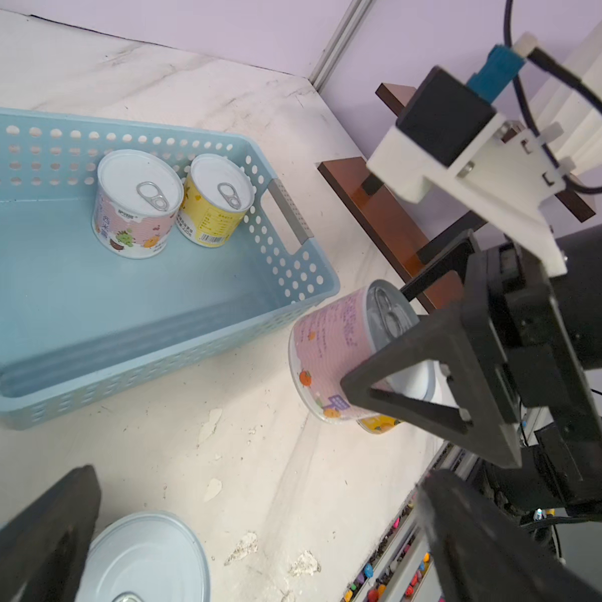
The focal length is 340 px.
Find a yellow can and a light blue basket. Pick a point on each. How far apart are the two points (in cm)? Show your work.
Yellow can: pixel (217, 199), depth ~ 35.2 cm
Light blue basket: pixel (70, 320), depth ~ 28.1 cm
Offset in the image plane ~ 16.0 cm
Depth offset = 35.2 - 28.1 = 7.1 cm
Straight-line distance = sqrt(offset in the image plane**2 + depth offset**2) = sqrt(16.0**2 + 7.1**2) = 17.5 cm
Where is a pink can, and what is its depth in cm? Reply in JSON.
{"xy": [140, 186], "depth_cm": 31.0}
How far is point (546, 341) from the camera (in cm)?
12.3
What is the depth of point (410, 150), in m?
0.146
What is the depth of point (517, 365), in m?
0.131
